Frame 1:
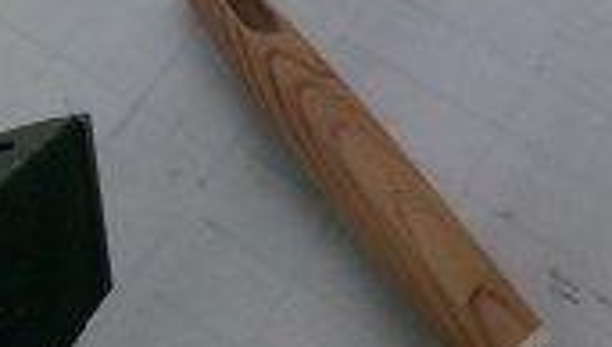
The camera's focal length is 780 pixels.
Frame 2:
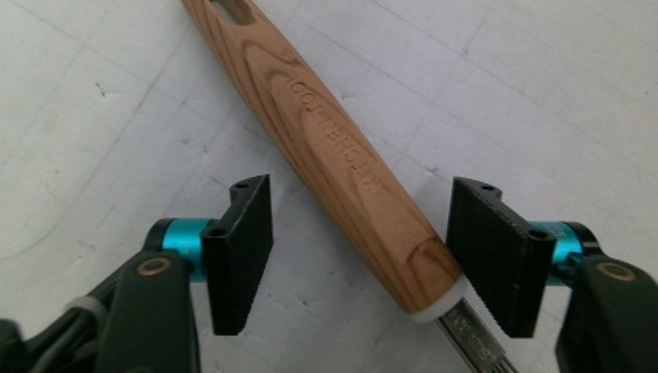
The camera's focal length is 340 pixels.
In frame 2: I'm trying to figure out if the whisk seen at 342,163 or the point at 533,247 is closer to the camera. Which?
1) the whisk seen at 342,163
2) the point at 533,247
2
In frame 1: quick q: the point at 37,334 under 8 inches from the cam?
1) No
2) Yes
2
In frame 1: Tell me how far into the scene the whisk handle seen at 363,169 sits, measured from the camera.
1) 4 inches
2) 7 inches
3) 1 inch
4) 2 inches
2
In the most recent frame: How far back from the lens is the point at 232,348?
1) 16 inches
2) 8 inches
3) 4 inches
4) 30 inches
3
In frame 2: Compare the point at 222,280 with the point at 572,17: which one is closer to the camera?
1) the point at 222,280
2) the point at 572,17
1
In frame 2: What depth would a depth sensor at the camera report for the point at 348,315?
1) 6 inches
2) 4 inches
2
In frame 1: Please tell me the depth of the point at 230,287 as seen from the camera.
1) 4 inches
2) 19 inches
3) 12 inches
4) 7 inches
4
